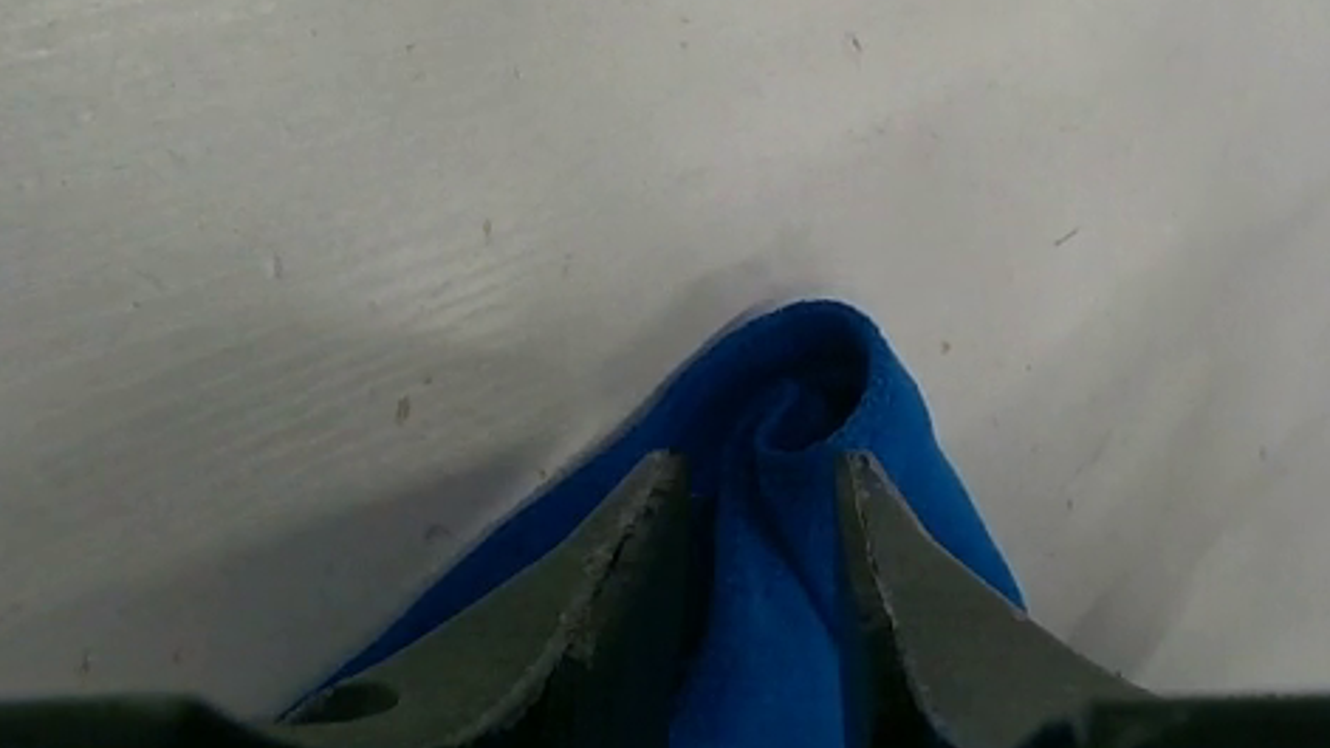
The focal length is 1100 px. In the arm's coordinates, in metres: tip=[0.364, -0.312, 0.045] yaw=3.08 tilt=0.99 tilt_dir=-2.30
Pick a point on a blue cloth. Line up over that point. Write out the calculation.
Blue cloth: pixel (800, 385)
Going straight down, the gripper lands at: (621, 416)
Error right in the picture: about 0.033 m
Error up in the picture: about 0.001 m
Picture right, in the arm's axes = (cos(yaw), sin(yaw)) = (cos(3.08), sin(3.08)) = (-0.998, 0.062)
Picture up, in the arm's axes = (-sin(yaw), cos(yaw)) = (-0.062, -0.998)
Move = error right * picture right + error up * picture up = 0.033 * (-0.998, 0.062) + 0.001 * (-0.062, -0.998) = (-0.033, 0.001) m
New position = tip + move = (0.364, -0.312) + (-0.033, 0.001) = (0.331, -0.311) m
Distance to move = sqrt((-0.033)^2 + 0.001^2) = 0.033 m
Lined up to begin with (within 0.02 m)? 0.033 >= 0.02, so no
